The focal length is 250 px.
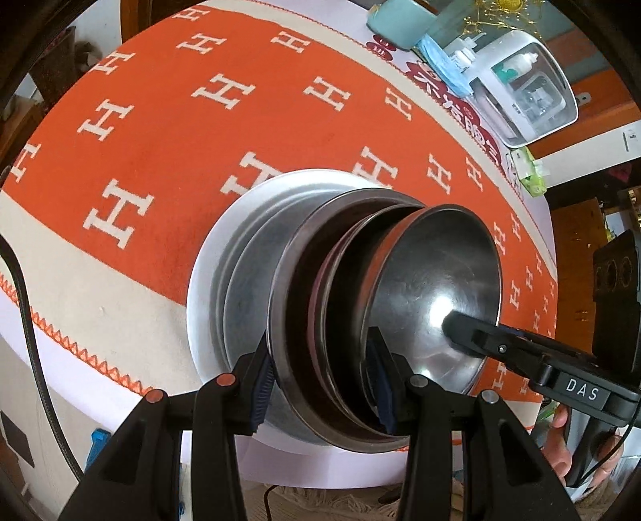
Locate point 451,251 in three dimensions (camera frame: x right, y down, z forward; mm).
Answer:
(78, -12, 130)

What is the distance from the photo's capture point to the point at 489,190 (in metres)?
0.352

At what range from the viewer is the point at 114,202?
131mm

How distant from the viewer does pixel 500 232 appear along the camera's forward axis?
0.345 m

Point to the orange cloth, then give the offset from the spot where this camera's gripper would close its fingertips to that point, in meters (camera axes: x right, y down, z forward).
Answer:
[160, 132], offset (-0.132, -0.151, 0.020)

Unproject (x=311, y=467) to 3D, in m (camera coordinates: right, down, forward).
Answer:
(-0.007, 0.170, 0.165)

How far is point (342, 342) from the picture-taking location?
0.314 ft

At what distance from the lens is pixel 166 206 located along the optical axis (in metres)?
0.149

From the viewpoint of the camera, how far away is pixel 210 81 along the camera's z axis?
0.564 feet

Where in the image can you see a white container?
(529, 92)

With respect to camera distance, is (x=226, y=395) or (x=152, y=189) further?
(x=152, y=189)

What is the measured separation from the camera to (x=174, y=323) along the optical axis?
0.470ft

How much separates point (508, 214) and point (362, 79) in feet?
1.225

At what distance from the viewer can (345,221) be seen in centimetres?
12.2

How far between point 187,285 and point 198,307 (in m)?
0.025

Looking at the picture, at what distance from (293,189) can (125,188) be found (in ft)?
0.435

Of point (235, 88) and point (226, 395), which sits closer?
point (226, 395)

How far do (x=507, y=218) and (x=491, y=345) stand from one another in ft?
1.314

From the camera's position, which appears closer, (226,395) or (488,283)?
(226,395)
